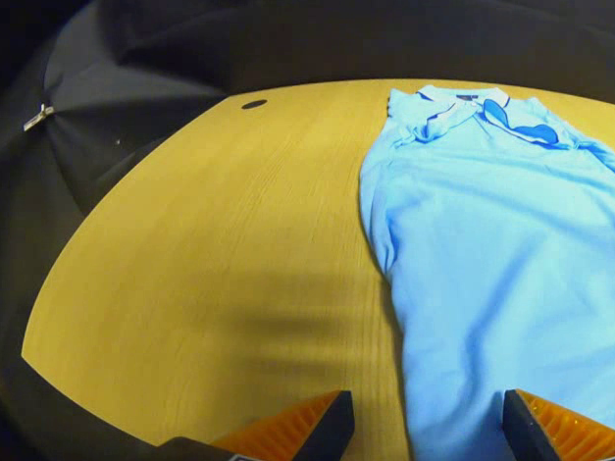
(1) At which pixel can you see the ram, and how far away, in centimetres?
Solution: No ram in this image.
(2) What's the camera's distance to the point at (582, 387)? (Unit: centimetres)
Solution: 9.6 centimeters.
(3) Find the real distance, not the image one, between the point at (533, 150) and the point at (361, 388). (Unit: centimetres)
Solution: 34.6 centimeters.
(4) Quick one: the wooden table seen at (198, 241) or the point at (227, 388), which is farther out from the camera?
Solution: The wooden table seen at (198, 241).
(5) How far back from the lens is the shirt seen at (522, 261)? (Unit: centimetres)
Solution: 17.4 centimeters.
